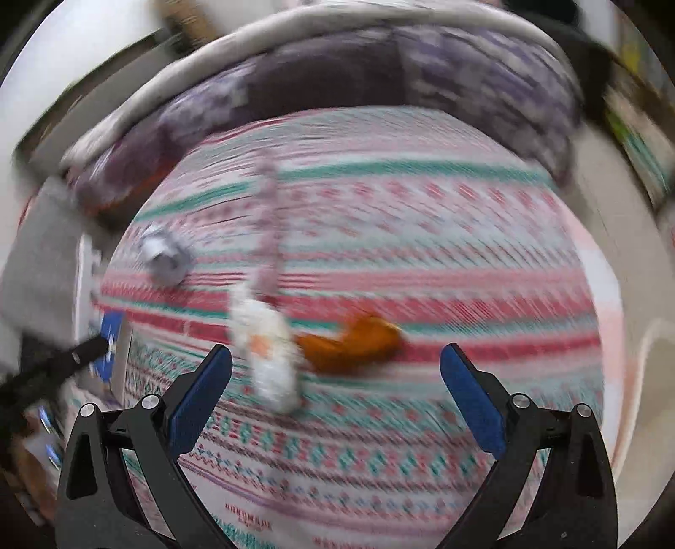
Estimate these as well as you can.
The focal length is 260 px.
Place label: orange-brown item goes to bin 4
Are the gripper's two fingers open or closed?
The gripper's fingers are open, with a wide gap between them.
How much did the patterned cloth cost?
Can't tell from the photo.
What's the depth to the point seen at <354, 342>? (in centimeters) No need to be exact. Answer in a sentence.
Measured from the camera, the point seen at <354, 342> is 14 cm away.
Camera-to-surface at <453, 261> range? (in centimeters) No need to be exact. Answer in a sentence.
The camera is separated from the surface at <453, 261> by 17 cm.
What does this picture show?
A blurry view past two dark gripper fingers with blue pads shows a striped, patterned cloth with a whitish item, an orange-brown item and a silvery item on it.
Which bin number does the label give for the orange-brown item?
Bin 4
